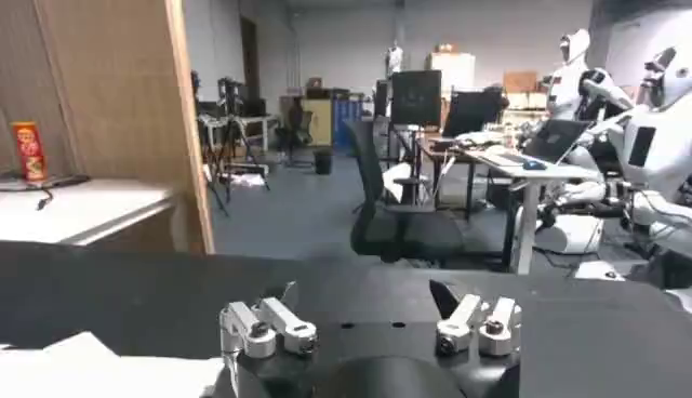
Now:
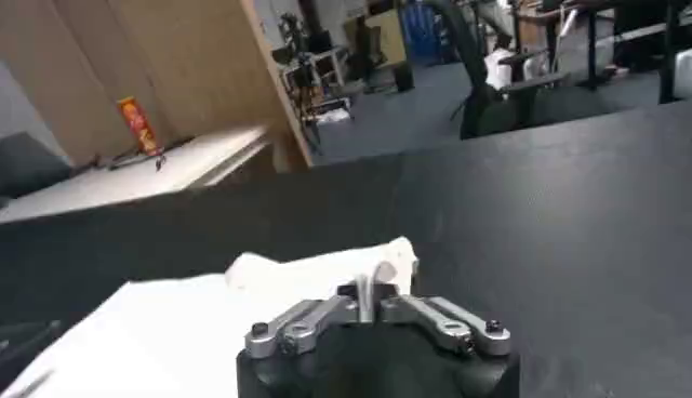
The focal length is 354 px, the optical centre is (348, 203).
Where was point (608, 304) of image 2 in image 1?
out of view
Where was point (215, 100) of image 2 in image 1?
[127, 148]
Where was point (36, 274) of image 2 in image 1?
out of view
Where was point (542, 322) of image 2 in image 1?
out of view
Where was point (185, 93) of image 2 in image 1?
[97, 134]
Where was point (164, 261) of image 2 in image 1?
[21, 322]
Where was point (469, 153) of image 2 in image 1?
[321, 274]
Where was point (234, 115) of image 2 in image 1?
[142, 167]
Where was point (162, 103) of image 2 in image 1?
[67, 135]
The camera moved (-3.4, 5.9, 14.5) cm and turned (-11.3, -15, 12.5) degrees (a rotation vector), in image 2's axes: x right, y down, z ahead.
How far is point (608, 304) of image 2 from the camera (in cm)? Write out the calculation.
Match in image 1: out of view, so can't triangulate
Depth by eye ≈ 20.6 cm
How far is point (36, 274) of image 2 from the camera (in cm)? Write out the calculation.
Match in image 1: out of view, so can't triangulate
Depth by eye ≈ 53.4 cm
